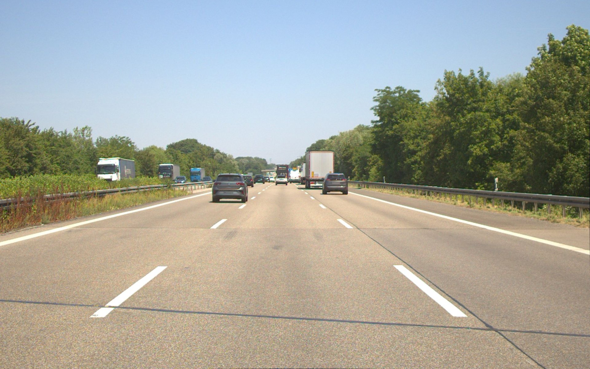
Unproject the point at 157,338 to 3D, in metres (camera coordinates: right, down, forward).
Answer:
(-1.22, 1.40, 9.44)

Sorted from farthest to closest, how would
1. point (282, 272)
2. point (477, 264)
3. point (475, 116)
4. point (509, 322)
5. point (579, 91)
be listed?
point (475, 116)
point (579, 91)
point (477, 264)
point (282, 272)
point (509, 322)

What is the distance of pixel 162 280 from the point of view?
1430cm

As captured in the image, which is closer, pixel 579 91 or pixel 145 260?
pixel 145 260

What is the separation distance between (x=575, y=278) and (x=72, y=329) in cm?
777

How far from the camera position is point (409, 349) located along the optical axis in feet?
29.0

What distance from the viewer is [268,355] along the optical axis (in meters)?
8.47

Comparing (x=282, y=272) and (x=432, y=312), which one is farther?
(x=282, y=272)

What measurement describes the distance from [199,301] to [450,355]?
4.09m

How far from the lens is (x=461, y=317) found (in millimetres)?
10845

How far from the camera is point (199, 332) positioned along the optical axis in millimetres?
9803

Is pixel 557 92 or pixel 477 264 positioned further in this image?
pixel 557 92

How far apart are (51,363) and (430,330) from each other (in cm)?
358

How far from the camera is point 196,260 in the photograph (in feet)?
57.5

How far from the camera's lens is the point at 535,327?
10.2 meters

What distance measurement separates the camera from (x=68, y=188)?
33934 mm

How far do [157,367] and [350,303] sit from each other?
4.02m

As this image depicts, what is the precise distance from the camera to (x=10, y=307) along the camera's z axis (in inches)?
451

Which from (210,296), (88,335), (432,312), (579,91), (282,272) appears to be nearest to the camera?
(88,335)

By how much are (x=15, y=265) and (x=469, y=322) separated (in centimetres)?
855

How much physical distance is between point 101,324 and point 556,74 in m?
41.1

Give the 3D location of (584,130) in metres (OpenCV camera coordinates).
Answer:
(13.01, -2.21, 46.95)

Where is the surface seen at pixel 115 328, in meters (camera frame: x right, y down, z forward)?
(-1.69, 1.40, 10.03)
